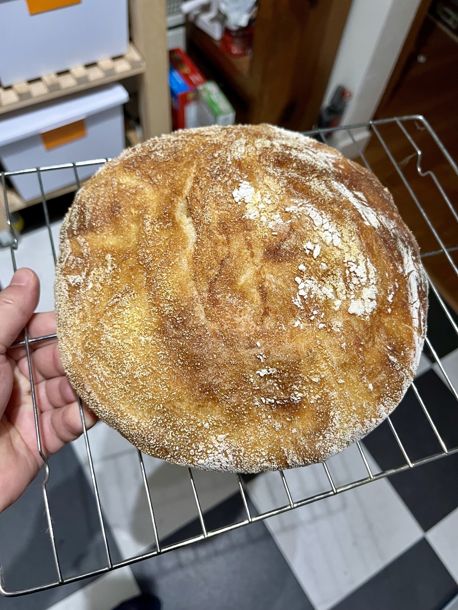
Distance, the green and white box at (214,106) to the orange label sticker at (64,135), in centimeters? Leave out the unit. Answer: 28.9
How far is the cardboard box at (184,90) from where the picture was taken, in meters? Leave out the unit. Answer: 1.060
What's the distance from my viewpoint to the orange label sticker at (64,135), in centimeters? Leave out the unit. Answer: 93.7
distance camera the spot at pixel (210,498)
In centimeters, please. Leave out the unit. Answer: 86.9
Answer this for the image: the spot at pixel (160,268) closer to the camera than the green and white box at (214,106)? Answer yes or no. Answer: yes
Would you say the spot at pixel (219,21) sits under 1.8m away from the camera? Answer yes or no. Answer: yes
